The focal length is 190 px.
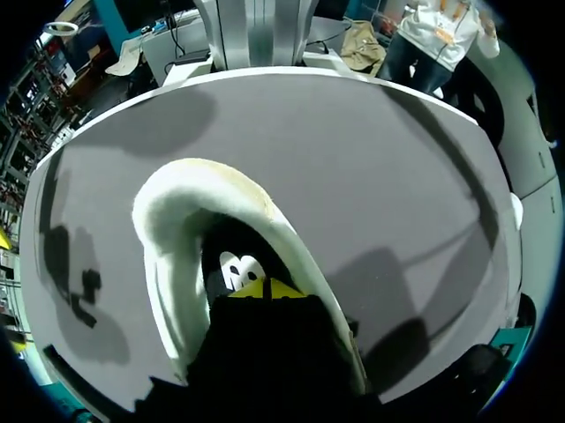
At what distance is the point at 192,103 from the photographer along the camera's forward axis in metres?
0.215

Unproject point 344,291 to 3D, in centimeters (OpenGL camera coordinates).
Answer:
(6.2, -7.3, -15.1)

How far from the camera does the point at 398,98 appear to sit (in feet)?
0.819

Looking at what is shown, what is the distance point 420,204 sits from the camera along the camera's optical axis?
0.181 metres

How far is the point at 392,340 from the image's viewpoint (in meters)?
0.133

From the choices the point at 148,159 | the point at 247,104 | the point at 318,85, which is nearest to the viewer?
the point at 148,159

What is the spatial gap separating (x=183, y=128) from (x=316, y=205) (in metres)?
0.187

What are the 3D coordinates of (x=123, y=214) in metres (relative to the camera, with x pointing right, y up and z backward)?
(-0.176, -0.004, -0.162)

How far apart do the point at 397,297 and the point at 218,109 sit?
306 mm

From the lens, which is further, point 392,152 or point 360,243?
point 392,152

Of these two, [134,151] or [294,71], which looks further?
[294,71]

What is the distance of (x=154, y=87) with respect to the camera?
40.24 inches

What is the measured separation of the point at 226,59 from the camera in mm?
456

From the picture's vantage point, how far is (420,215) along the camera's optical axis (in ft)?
0.580

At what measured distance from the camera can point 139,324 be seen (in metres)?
0.127

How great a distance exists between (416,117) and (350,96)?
0.463 feet
